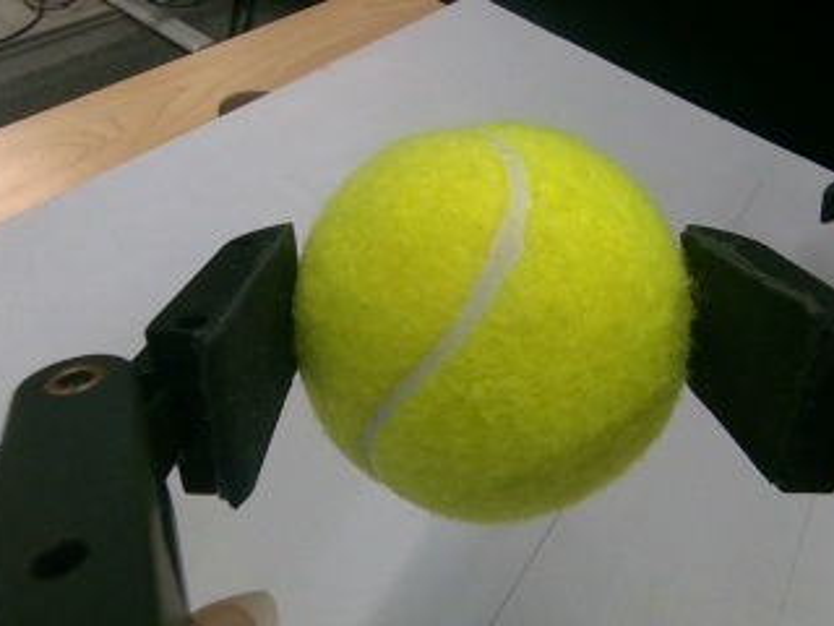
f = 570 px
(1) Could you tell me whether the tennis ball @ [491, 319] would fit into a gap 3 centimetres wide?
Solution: no
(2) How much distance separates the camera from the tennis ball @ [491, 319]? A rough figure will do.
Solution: 0.07 metres, roughly.
